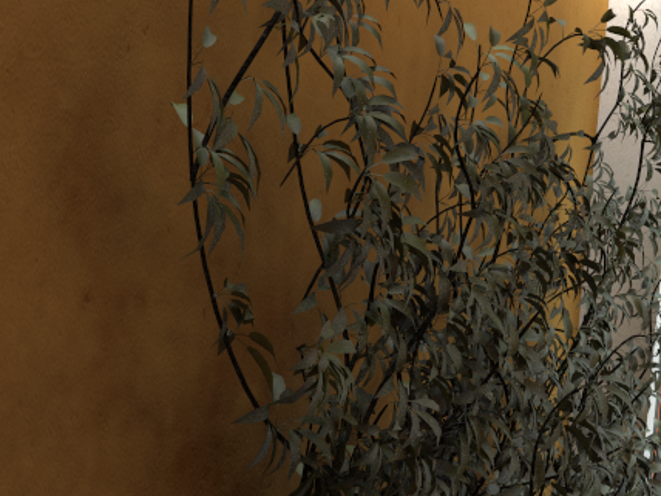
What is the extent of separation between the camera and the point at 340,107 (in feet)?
8.56

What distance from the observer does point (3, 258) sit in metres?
1.76

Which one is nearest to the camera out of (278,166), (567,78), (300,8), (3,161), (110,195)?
(3,161)

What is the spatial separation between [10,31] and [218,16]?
50 cm

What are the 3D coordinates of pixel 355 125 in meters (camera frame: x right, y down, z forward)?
(0.05, -0.21, 2.43)

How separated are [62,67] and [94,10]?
11 cm

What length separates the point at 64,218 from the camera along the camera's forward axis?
6.12 ft

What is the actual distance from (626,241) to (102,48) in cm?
184

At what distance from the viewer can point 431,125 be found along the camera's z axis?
2.25m

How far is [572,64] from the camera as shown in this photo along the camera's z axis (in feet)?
13.2

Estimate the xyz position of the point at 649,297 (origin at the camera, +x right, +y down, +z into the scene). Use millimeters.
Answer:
(1002, 153, 4235)

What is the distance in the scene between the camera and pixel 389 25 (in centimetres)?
279

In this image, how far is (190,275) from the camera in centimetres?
216

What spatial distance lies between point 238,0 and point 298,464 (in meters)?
0.74

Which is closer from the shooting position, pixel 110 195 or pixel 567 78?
pixel 110 195

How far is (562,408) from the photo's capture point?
2.24 metres

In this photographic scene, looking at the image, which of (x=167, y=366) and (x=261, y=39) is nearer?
(x=261, y=39)

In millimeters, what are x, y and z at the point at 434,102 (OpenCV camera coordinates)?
(232, -320, 3044)

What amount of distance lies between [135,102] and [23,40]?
255 mm

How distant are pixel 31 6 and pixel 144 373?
57cm

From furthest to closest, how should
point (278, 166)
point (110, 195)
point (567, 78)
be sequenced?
point (567, 78), point (278, 166), point (110, 195)

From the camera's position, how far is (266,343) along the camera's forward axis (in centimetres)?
201

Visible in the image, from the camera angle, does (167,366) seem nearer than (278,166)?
Yes
